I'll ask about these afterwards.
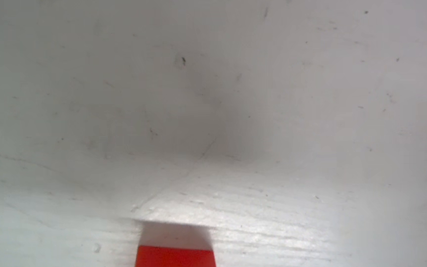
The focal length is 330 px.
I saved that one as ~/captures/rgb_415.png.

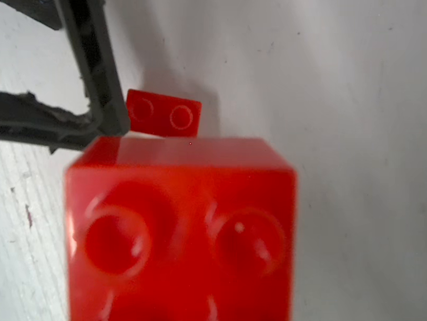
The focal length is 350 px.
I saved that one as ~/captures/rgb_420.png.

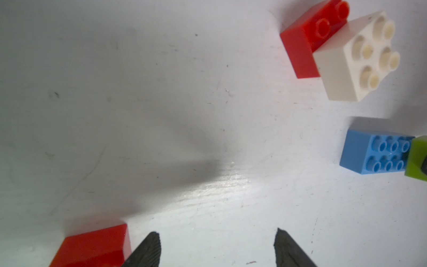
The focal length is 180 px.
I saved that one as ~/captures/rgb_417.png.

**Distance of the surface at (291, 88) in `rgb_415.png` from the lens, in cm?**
13.0

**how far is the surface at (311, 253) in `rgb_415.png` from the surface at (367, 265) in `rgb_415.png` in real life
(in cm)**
3.0

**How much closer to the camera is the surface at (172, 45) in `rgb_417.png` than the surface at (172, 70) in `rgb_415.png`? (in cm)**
2.7

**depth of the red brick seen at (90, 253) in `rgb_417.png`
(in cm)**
9.0

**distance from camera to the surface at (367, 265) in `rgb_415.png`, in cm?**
15.4

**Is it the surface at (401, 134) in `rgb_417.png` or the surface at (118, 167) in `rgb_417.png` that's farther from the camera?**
surface at (401, 134) in `rgb_417.png`

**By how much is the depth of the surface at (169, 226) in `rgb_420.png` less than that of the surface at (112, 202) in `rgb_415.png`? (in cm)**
7.5

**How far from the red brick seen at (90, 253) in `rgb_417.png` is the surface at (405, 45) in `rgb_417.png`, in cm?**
26.5

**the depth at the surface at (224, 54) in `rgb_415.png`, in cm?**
12.5

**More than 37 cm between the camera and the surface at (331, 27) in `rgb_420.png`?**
no

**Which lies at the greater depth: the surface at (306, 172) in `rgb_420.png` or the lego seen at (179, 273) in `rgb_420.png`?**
surface at (306, 172) in `rgb_420.png`

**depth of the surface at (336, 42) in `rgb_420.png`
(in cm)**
16.8

